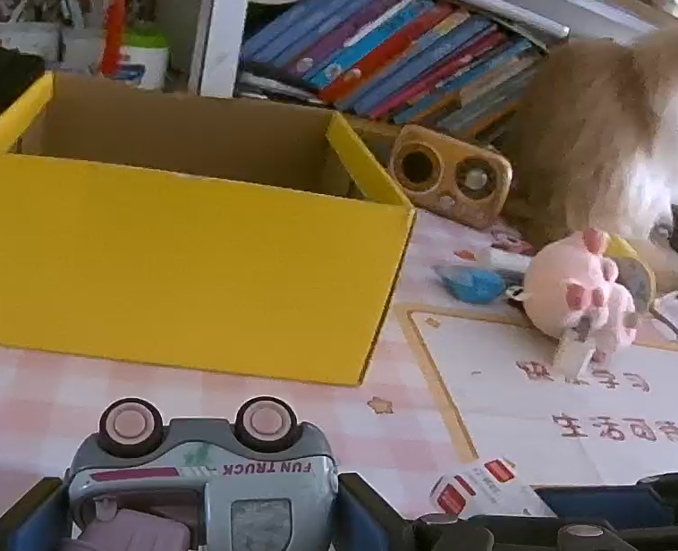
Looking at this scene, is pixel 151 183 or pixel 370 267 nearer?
pixel 151 183

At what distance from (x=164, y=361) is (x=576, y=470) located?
262 millimetres

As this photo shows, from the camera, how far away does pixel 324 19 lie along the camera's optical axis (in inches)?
33.35

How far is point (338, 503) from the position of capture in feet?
0.420

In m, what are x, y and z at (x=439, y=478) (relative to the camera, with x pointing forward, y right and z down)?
(0.345, 0.057, 0.107)

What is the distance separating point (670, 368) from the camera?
0.563m

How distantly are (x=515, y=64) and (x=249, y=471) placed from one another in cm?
89.8

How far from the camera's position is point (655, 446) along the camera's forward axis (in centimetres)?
43.9

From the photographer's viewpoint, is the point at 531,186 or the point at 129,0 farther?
the point at 129,0

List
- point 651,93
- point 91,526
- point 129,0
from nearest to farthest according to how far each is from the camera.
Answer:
point 91,526, point 651,93, point 129,0

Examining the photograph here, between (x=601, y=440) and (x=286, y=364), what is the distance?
22.6cm

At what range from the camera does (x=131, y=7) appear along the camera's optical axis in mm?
893

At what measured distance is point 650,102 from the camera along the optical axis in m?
0.708

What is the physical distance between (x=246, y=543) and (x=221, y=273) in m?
0.237

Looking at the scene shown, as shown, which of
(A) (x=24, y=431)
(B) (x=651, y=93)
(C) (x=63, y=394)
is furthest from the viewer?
(B) (x=651, y=93)

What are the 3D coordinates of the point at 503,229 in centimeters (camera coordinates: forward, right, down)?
(76.7, 19.3, -5.5)

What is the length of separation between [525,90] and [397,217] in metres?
0.573

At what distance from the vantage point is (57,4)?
854 millimetres

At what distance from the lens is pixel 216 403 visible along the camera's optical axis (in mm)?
354

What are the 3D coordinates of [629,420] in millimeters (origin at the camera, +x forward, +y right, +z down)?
(460, 221, 102)

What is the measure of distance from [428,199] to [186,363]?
1.410 feet

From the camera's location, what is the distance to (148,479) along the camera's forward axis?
11.9 cm

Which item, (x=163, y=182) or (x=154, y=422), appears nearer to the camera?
(x=154, y=422)
